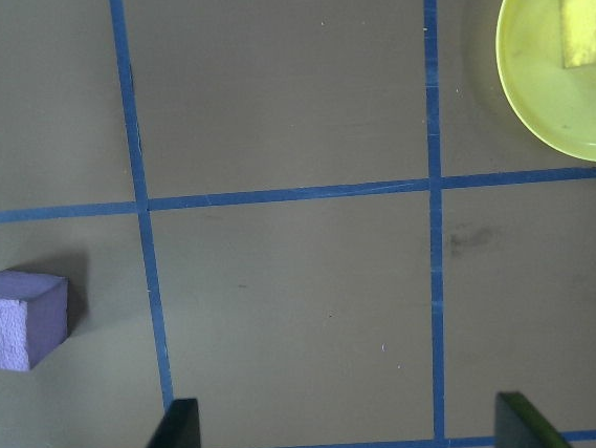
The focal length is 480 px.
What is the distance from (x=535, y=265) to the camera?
405mm

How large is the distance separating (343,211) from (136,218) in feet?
0.57

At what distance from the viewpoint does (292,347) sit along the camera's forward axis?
43.0cm

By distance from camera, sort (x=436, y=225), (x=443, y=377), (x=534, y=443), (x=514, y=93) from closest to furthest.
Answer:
(x=534, y=443)
(x=514, y=93)
(x=436, y=225)
(x=443, y=377)

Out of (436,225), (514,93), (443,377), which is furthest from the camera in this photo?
(443,377)

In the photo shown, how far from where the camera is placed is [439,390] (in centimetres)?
43.1

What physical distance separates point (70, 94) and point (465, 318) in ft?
1.24

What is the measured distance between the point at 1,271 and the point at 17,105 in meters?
0.14

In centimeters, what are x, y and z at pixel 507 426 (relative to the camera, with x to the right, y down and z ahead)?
(5.9, 5.7, 13.4)

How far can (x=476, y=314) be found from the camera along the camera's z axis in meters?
0.42

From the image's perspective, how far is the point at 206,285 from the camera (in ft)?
1.39

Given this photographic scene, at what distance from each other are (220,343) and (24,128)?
24.4 centimetres

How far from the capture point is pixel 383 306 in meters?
0.42

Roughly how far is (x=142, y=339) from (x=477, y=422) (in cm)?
31.1

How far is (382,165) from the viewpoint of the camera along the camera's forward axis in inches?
15.52

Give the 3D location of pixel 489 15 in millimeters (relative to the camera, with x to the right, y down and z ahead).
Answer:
(147, -160, 368)

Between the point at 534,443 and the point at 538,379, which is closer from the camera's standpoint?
the point at 534,443

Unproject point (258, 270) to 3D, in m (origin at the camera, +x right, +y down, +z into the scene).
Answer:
(-0.034, 0.040, 0.417)

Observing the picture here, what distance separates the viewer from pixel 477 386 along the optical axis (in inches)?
16.88

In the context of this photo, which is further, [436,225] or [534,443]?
[436,225]

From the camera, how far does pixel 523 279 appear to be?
16.05 inches

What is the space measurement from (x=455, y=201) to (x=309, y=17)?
0.19m

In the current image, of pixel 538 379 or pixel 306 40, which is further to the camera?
pixel 538 379
